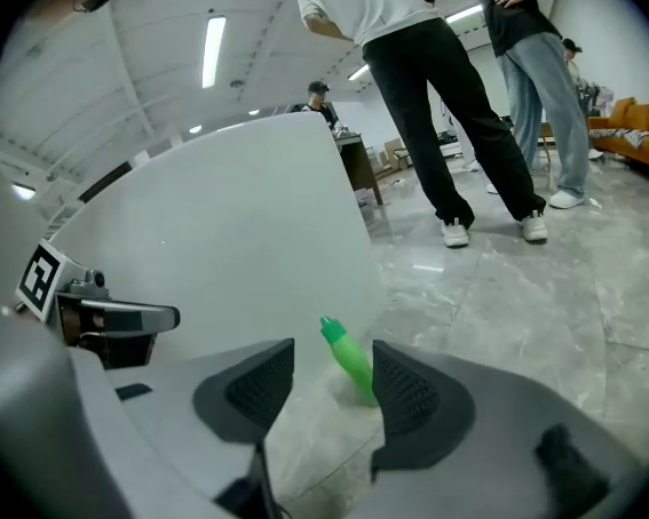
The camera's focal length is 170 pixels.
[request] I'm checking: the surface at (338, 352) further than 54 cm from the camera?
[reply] no
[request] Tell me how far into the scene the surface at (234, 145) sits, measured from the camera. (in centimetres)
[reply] Estimated at 24.3 cm.
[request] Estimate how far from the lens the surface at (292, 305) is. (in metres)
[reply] It's roughly 0.341 m from the lens.
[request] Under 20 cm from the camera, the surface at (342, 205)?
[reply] no
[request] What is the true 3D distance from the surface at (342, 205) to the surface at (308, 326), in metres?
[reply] Estimated: 0.284 m.
